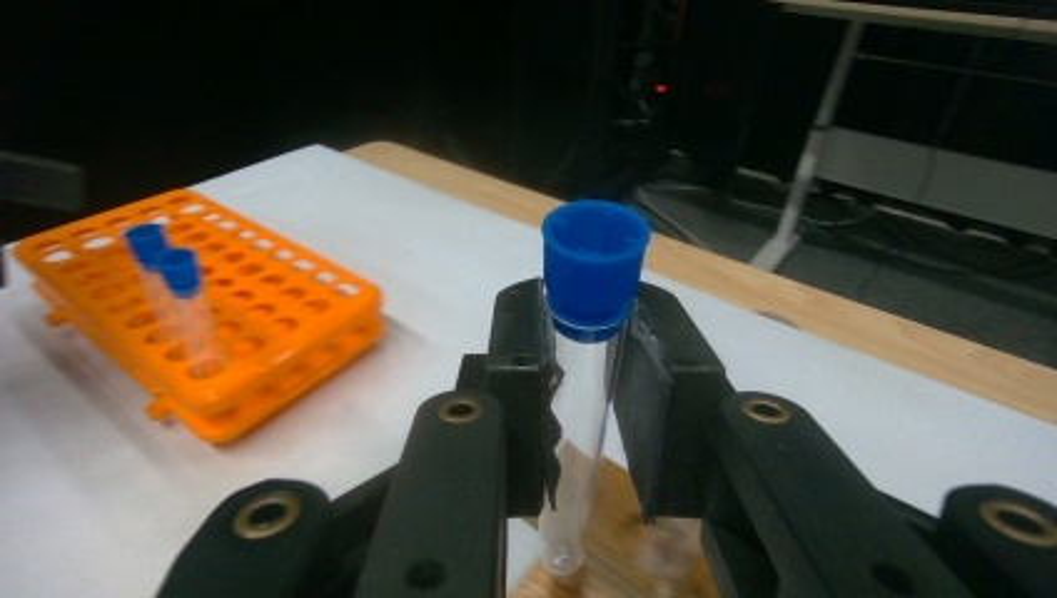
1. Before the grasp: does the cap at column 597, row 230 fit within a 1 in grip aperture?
Yes
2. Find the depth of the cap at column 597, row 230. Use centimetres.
Around 7.9 cm
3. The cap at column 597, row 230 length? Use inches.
Around 0.8 in
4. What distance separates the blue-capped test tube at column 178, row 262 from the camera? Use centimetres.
Around 23.8 cm
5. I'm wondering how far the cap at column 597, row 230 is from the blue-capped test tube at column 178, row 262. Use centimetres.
Around 22.8 cm
